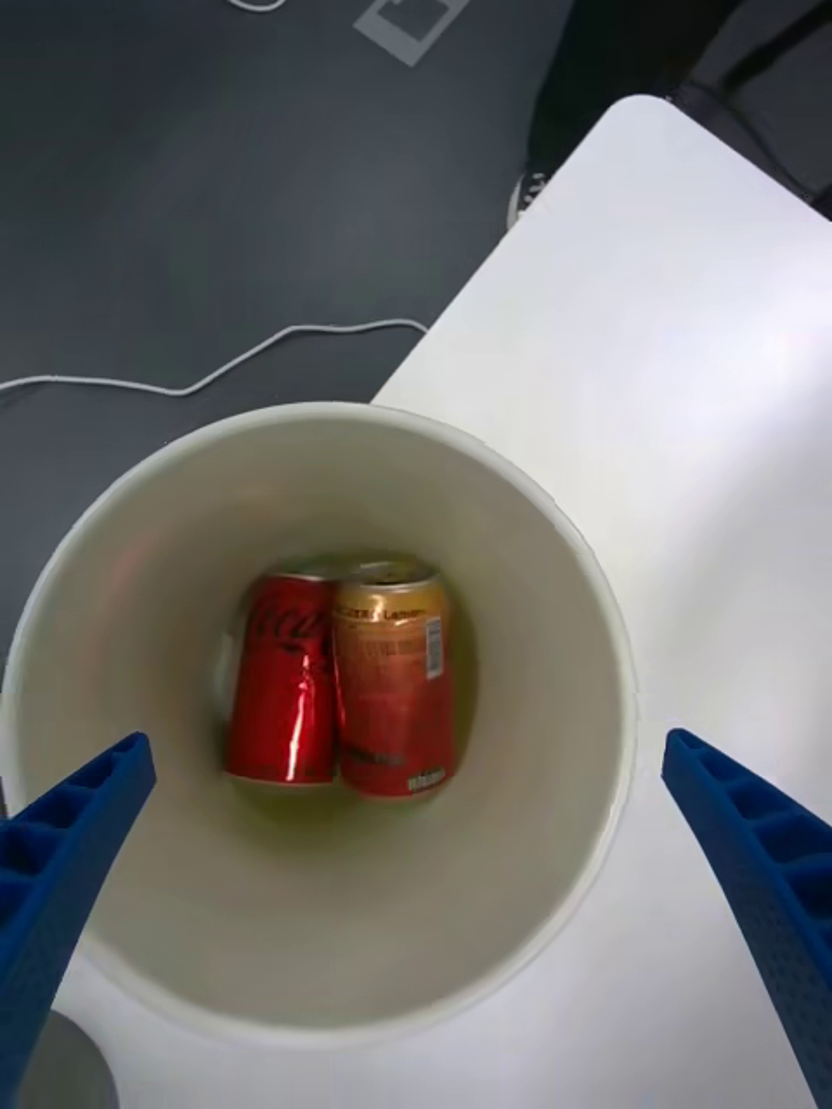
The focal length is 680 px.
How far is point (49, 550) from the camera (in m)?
1.206
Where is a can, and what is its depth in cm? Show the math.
Location: (396, 683)
Edges: (387, 565), (398, 797)
Apparent span = sqrt((398 - 387)^2 + (797 - 565)^2) = 232 px
Physical span ≈ 12.1 cm
Depth = focal length * physical span / apparent span = 680 * 12.1 / 232 = 35.5 cm
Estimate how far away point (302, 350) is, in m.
1.281
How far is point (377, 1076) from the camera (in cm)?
41.6
